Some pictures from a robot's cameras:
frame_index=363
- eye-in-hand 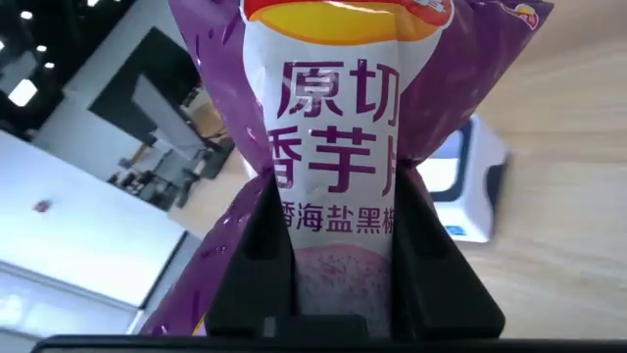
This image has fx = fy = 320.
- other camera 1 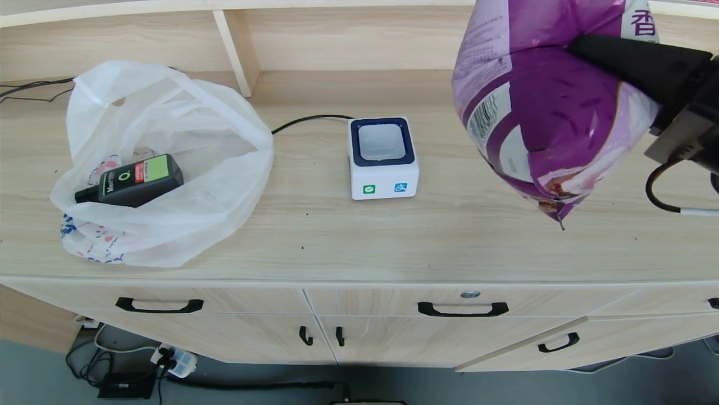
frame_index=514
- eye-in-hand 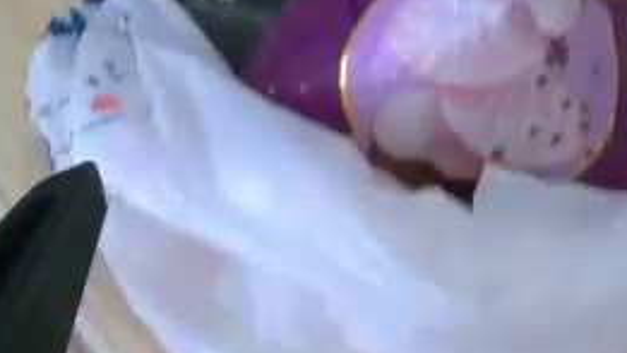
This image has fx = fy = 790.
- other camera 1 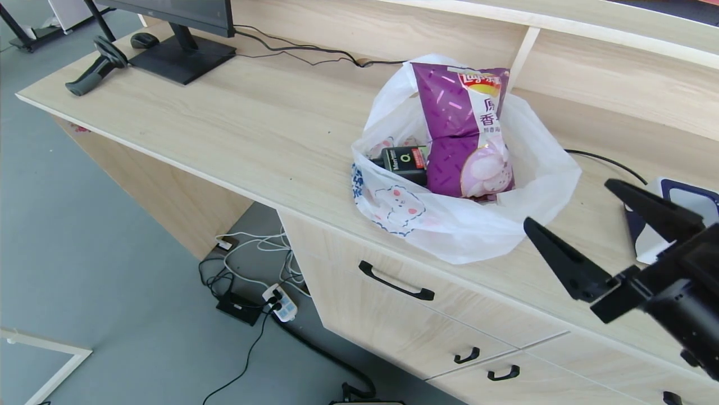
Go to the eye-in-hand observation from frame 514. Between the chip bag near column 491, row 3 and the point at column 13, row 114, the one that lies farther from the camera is the point at column 13, row 114.
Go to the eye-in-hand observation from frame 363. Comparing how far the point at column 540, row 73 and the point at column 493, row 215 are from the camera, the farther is the point at column 540, row 73.
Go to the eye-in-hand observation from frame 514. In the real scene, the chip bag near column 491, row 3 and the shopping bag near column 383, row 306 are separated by 93 mm, point to point.
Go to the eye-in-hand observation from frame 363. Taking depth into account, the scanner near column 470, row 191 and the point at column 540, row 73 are 182 mm apart.
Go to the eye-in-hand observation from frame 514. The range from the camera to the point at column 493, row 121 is 241 mm.
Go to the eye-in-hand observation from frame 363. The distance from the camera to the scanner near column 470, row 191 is 294 mm.
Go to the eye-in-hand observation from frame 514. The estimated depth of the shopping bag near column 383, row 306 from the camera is 218 mm.
